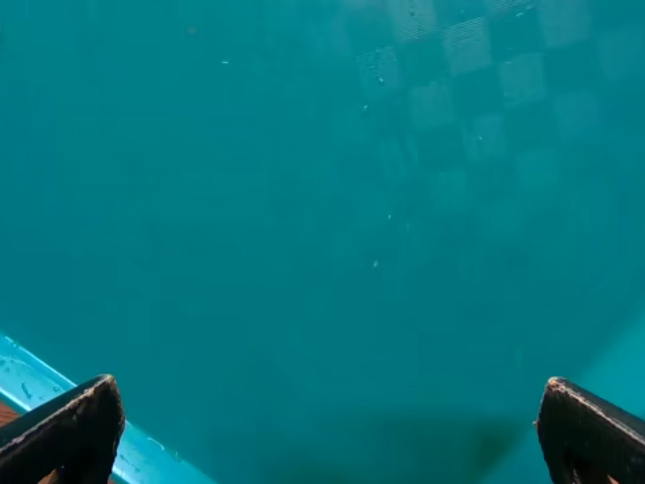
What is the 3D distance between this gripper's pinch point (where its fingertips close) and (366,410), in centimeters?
7.0

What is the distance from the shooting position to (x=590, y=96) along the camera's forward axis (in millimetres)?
119

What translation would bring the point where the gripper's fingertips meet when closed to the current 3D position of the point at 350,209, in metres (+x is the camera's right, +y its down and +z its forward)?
(0.008, -0.045, 0.044)

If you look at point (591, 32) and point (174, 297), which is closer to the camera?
point (591, 32)

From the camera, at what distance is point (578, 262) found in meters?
0.132

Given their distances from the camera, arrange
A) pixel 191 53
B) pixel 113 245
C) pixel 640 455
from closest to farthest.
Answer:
pixel 640 455 < pixel 191 53 < pixel 113 245

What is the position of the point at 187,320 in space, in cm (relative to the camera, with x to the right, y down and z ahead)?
(-5.0, 2.9, 16.2)

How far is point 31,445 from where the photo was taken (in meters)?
0.068

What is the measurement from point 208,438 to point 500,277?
0.416 ft

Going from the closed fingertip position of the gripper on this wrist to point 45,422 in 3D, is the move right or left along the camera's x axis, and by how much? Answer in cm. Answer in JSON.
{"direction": "left", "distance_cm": 4.6}

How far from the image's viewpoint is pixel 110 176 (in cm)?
15.2

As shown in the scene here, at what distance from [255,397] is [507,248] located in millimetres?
105

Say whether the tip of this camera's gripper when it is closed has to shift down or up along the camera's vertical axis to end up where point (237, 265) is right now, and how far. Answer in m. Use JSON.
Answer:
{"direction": "up", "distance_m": 0.026}

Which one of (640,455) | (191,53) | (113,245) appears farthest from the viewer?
(113,245)

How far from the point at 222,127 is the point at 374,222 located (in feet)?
0.188

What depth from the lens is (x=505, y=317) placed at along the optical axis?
0.139m

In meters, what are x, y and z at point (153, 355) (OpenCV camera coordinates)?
(-0.065, 0.044, 0.169)

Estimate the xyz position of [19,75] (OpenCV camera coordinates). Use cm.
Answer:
(-10.5, -5.7, 15.0)

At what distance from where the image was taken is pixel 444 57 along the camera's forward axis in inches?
4.85

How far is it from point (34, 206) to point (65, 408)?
4.48 inches

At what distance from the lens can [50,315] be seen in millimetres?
173

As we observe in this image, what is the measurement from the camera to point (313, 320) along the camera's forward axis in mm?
152

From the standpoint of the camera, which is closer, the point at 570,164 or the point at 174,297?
the point at 570,164

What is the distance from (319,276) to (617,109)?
0.328 ft

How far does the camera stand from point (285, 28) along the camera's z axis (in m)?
0.129

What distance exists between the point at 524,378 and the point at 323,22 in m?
0.130

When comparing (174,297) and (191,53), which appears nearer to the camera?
(191,53)
